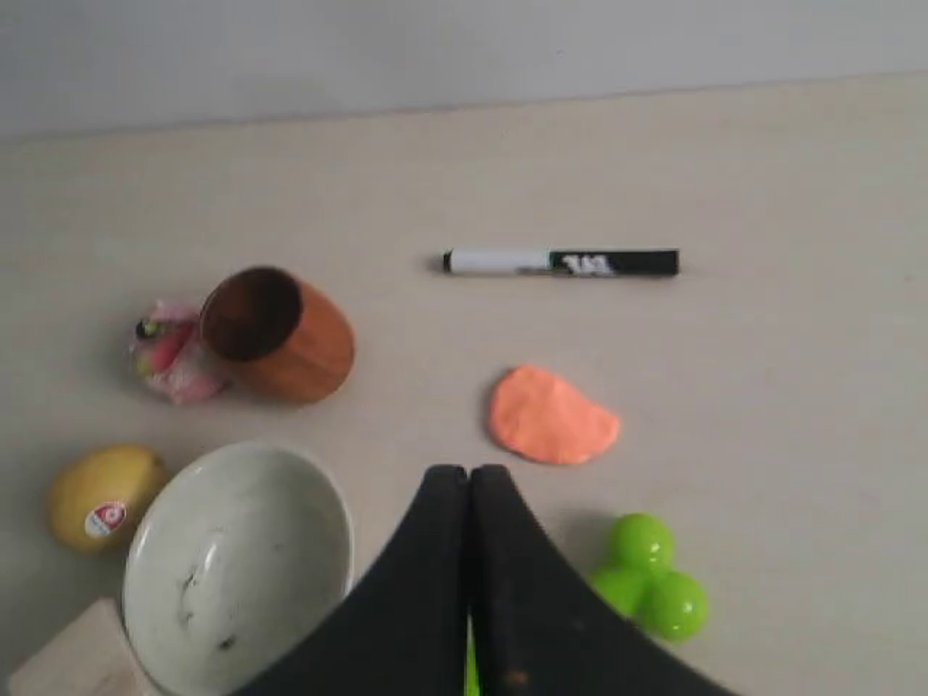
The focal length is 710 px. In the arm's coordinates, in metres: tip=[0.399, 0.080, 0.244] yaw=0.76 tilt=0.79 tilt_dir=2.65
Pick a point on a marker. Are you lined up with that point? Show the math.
Marker: at (566, 261)
Where the gripper would land if lowered straight down: (609, 579)
Gap right in the picture ≈ -0.016 m
Gap up in the picture ≈ 0.185 m
Picture right, in the arm's axes = (cos(yaw), sin(yaw)) = (cos(0.76), sin(0.76)) = (0.725, 0.689)
Picture up, in the arm's axes = (-sin(yaw), cos(yaw)) = (-0.689, 0.725)
Move = gap right × picture right + gap up × picture up = -0.016 × (0.725, 0.689) + 0.185 × (-0.689, 0.725) = (-0.139, 0.123) m
New position = tip + move = (0.399, 0.080) + (-0.139, 0.123) = (0.260, 0.203) m
Length of the move = √((-0.139)² + 0.123²) = 0.186 m
Lined up (within 0.02 m)? 0.186 ≥ 0.02, so no
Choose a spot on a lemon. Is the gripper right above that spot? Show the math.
Lemon: at (97, 500)
Where the gripper would land if lowered straight down: (609, 579)
Gap right in the picture ≈ -0.278 m
Gap up in the picture ≈ 0.042 m
Picture right, in the arm's axes = (cos(yaw), sin(yaw)) = (cos(0.76), sin(0.76)) = (0.725, 0.689)
Picture up, in the arm's axes = (-sin(yaw), cos(yaw)) = (-0.689, 0.725)
Move = gap right × picture right + gap up × picture up = -0.278 × (0.725, 0.689) + 0.042 × (-0.689, 0.725) = (-0.230, -0.161) m
New position = tip + move = (0.399, 0.080) + (-0.230, -0.161) = (0.169, -0.081) m
Length of the move = √((-0.230)² + (-0.161)²) = 0.281 m
Lined up (within 0.02 m)? 0.281 ≥ 0.02, so no
